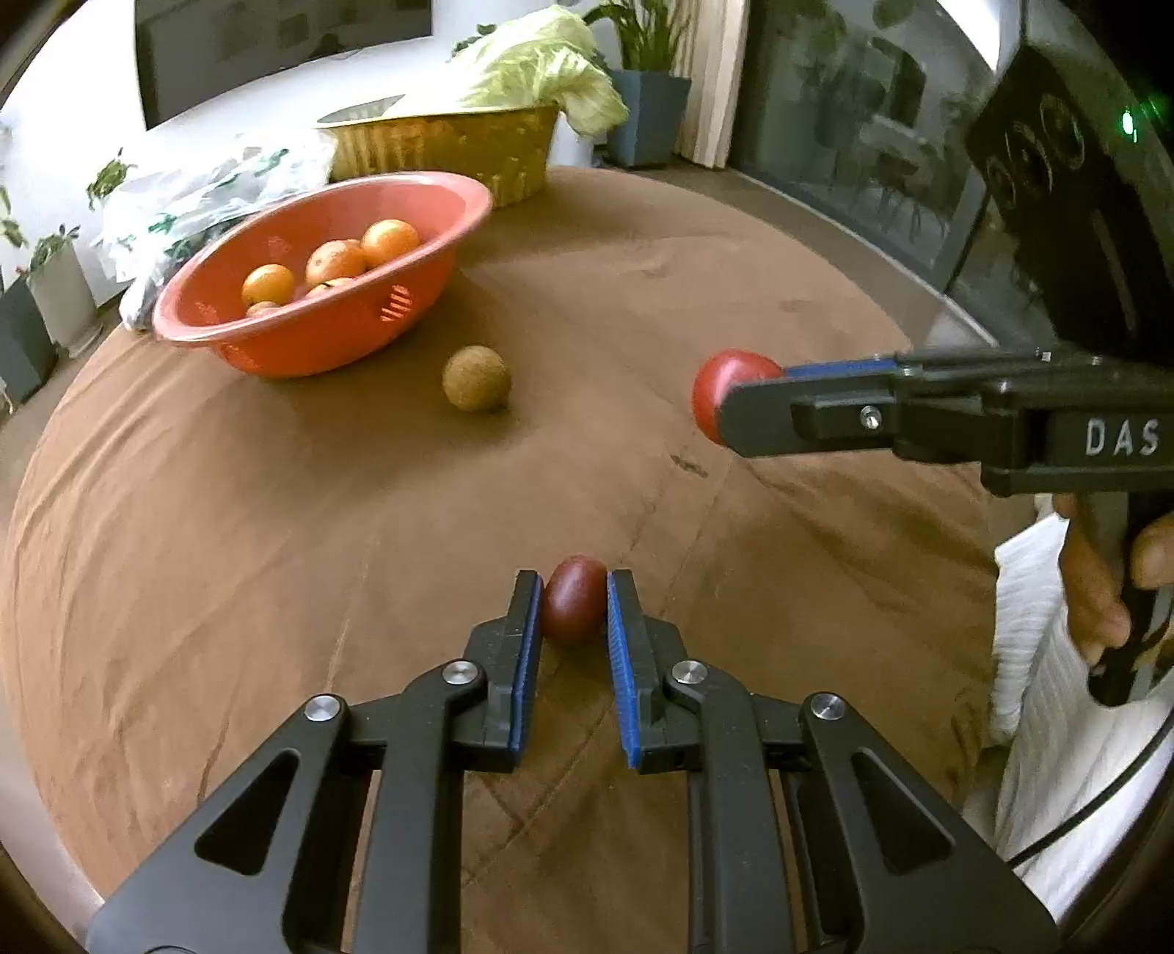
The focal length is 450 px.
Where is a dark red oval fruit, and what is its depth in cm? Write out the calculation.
Pixel: (573, 596)
Opposite edges: (571, 646), (577, 556)
Span in pixels = sqrt((577 - 571)**2 + (646 - 556)**2) = 90 px
Actual span ~ 2.6 cm
Depth = focal length * actual span / span in pixels = 450 * 2.6 / 90 = 13.0 cm
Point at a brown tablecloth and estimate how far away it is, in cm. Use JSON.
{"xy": [294, 514], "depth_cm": 16.7}
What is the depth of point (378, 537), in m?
0.16
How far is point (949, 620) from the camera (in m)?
0.14
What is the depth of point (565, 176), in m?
0.45
